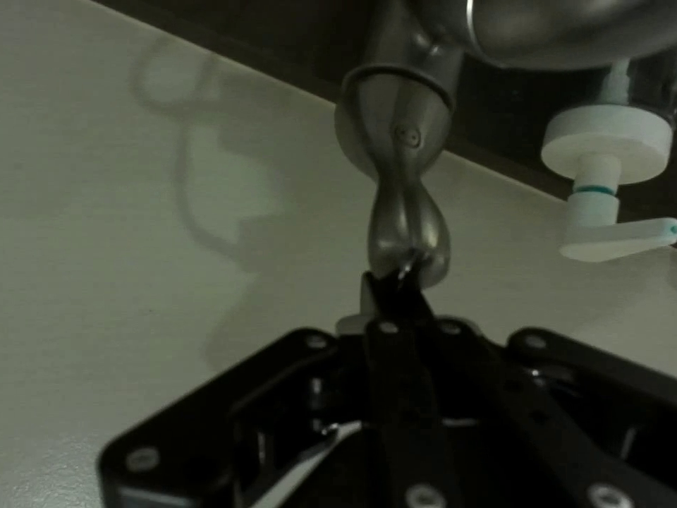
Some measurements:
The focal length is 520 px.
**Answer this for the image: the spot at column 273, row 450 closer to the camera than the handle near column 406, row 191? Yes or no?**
Yes.

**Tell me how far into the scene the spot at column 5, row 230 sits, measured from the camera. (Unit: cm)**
About 27.3 cm.

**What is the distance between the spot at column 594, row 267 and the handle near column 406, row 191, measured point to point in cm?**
About 25.9 cm.

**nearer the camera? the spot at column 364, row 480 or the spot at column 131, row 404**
The spot at column 364, row 480.

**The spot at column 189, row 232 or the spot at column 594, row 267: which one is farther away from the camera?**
The spot at column 594, row 267.

